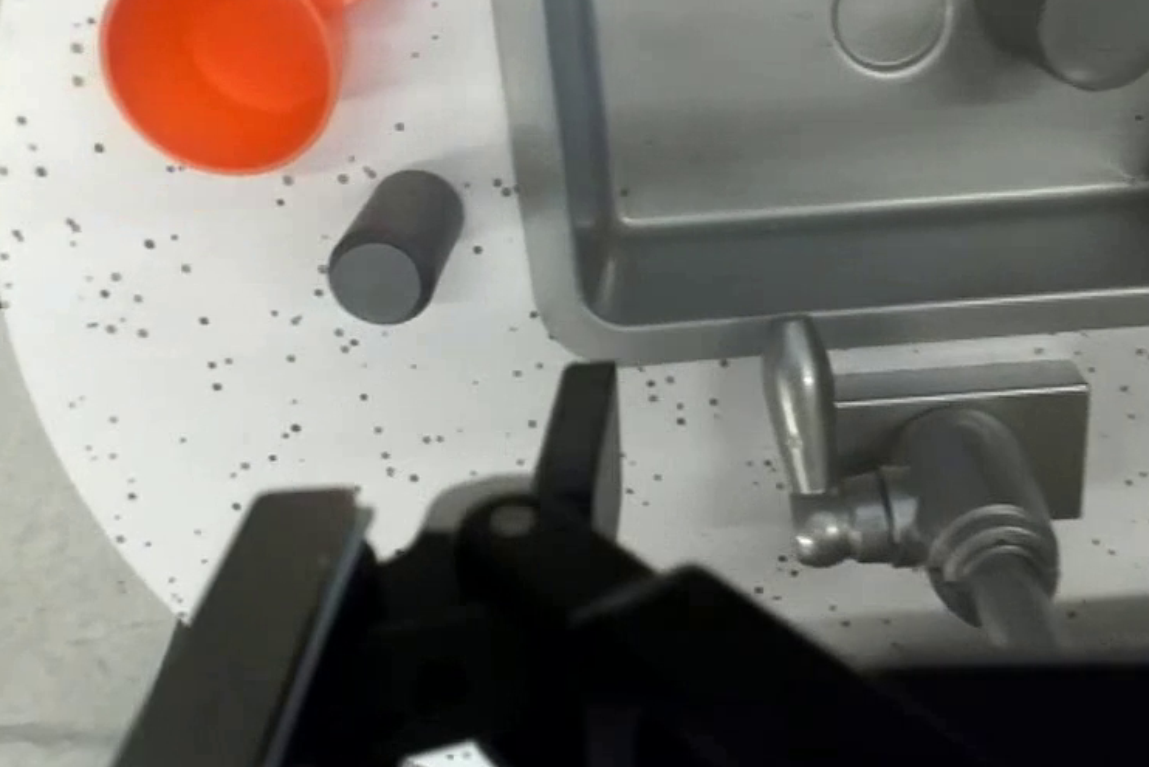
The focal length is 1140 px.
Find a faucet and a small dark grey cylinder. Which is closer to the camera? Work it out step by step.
Faucet: at (971, 473), depth ~ 32.4 cm
Small dark grey cylinder: at (394, 250), depth ~ 28.9 cm
Comparison: 28.9 < 32.4
Answer: small dark grey cylinder
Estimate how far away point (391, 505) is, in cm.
38.1
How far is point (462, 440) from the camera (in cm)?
37.2
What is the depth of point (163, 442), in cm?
36.9
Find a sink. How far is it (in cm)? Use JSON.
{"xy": [547, 178], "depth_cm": 33.9}
